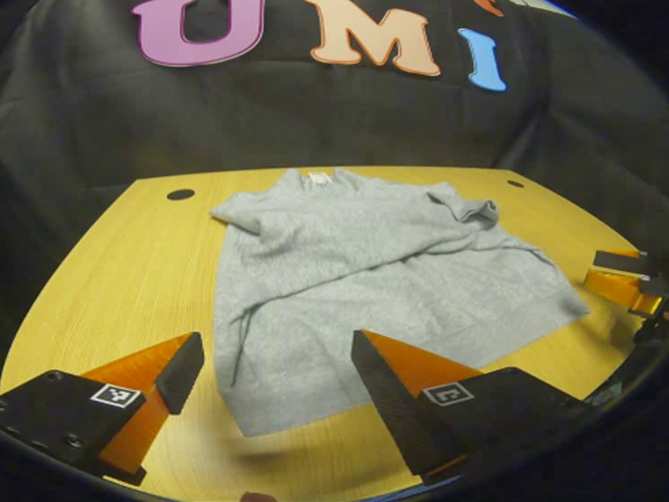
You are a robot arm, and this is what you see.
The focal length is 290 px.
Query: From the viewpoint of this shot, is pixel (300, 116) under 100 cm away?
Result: Yes.
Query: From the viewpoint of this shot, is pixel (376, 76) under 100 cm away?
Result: Yes.
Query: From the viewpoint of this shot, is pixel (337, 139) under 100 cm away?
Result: Yes.
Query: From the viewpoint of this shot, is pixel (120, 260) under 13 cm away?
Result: No.
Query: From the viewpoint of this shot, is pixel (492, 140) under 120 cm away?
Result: Yes.
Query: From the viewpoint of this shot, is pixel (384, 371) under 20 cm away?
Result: Yes.
